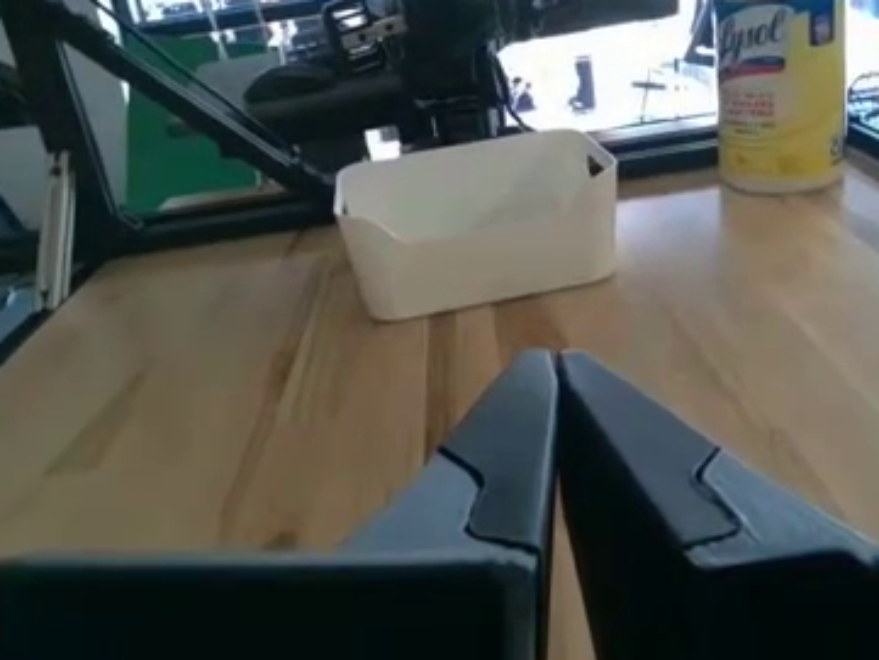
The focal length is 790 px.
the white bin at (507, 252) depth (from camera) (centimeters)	53.4
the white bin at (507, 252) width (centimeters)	18.3
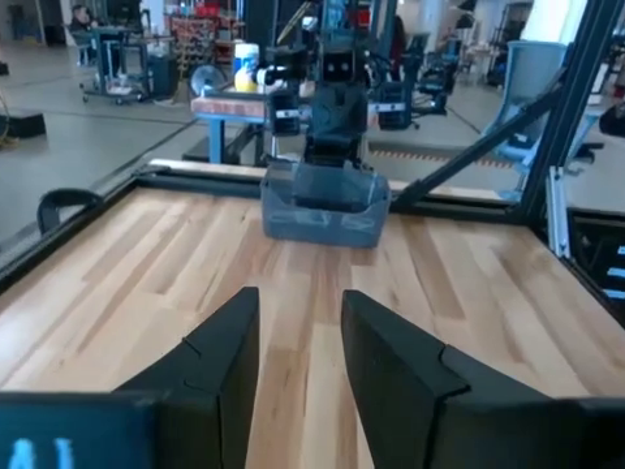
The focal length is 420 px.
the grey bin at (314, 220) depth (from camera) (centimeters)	64.1
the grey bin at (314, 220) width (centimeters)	18.7
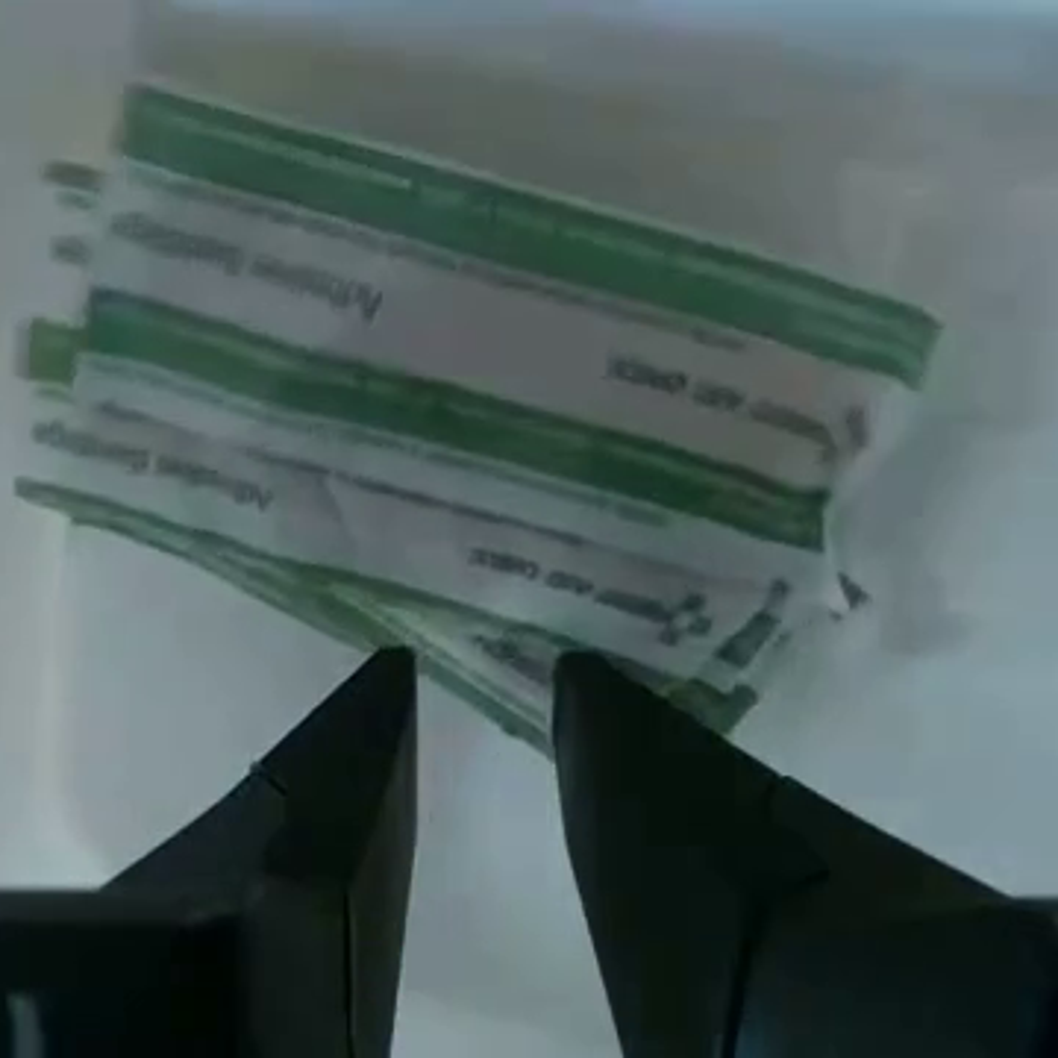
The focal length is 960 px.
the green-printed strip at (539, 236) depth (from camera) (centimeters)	10.8
